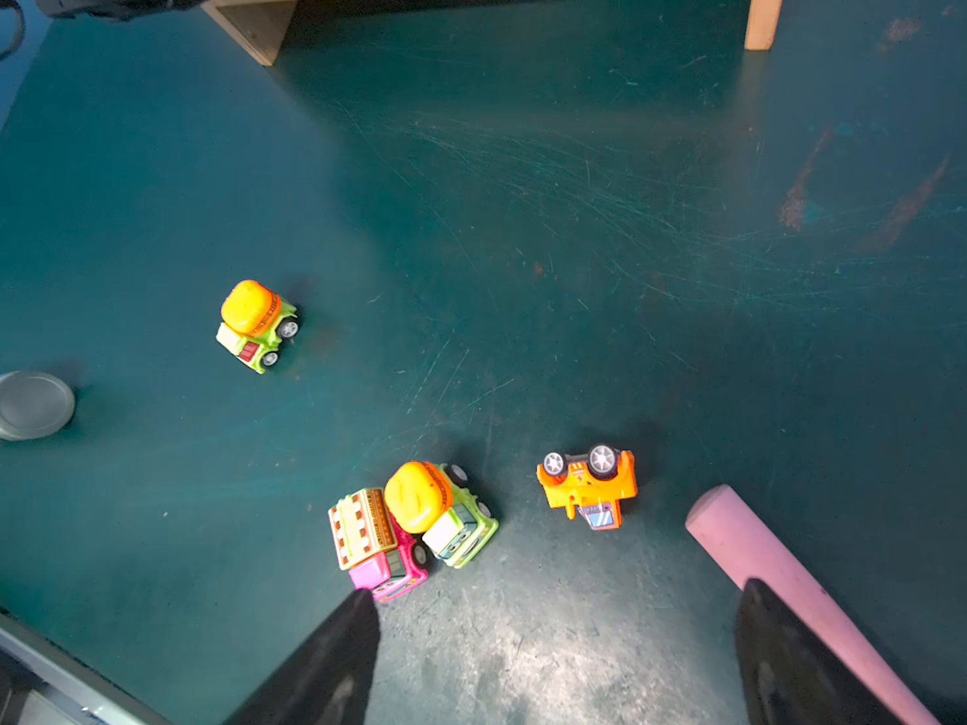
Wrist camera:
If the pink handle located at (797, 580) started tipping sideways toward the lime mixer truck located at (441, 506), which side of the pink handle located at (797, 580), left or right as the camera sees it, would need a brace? left
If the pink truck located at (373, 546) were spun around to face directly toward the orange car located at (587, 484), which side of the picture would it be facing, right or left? right
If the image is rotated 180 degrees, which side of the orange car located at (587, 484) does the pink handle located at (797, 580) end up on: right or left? left
